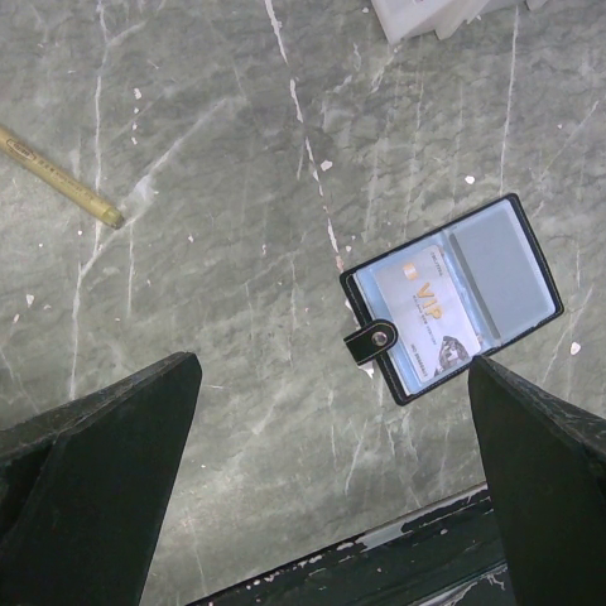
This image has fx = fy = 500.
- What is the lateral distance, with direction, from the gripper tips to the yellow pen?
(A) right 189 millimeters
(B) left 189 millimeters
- B
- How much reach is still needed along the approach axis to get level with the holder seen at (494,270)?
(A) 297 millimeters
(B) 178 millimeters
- B
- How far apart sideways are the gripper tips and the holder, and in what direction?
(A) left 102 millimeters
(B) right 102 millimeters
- B
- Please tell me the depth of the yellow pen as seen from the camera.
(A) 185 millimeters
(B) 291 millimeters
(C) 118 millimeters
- B
